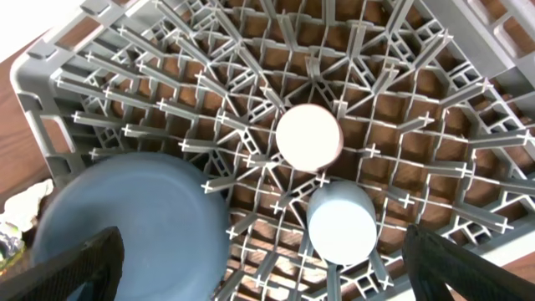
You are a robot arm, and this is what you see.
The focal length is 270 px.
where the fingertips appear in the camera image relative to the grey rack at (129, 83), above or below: Below.
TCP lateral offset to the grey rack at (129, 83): Left: 0.210 meters.
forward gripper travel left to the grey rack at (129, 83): 0.344 meters.
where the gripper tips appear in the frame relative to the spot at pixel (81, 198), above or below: Below.
